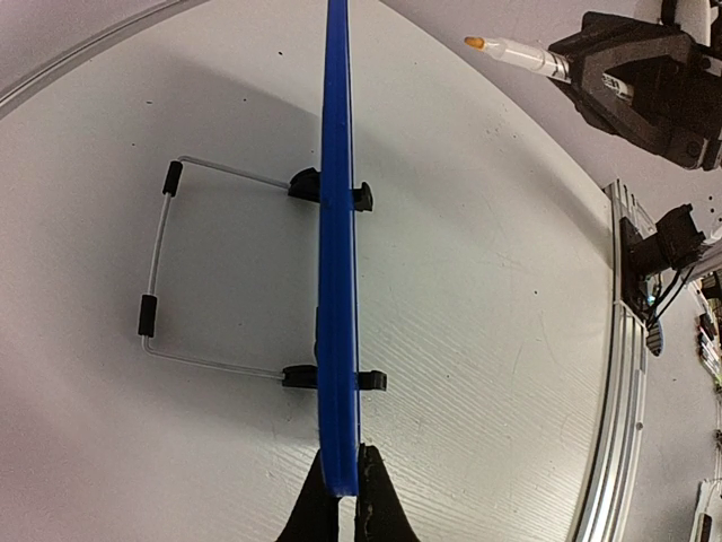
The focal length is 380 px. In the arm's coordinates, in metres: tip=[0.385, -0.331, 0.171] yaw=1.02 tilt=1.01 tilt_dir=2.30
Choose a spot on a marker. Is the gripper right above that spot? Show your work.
Marker: at (545, 62)
Going straight down, the gripper lands at: (252, 453)
Error right in the picture ≈ 0.049 m
Error up in the picture ≈ 0.121 m
Picture right, in the arm's axes = (cos(yaw), sin(yaw)) = (cos(1.02), sin(1.02)) = (0.523, 0.852)
Picture up, in the arm's axes = (-sin(yaw), cos(yaw)) = (-0.852, 0.523)
Move = error right · picture right + error up · picture up = 0.049 · (0.523, 0.852) + 0.121 · (-0.852, 0.523) = (-0.077, 0.105) m
New position = tip + move = (0.385, -0.331) + (-0.077, 0.105) = (0.308, -0.226) m
Distance to move = √((-0.077)² + 0.105²) = 0.130 m
Lined up (within 0.02 m)? 0.130 ≥ 0.02, so no
